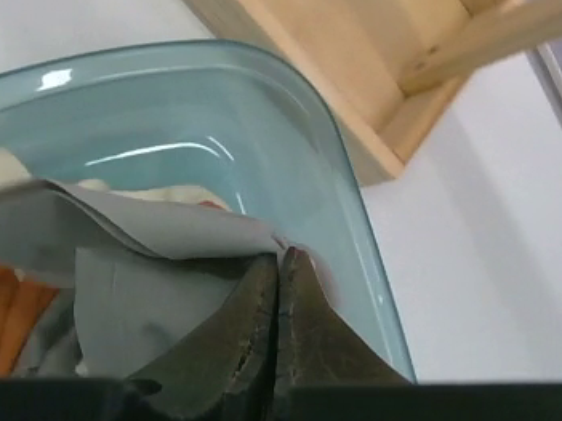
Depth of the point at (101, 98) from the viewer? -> 36 cm
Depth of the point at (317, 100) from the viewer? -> 39 cm
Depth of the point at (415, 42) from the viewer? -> 54 cm
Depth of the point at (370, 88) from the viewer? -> 51 cm
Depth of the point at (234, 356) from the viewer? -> 9 cm
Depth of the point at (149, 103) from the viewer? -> 38 cm
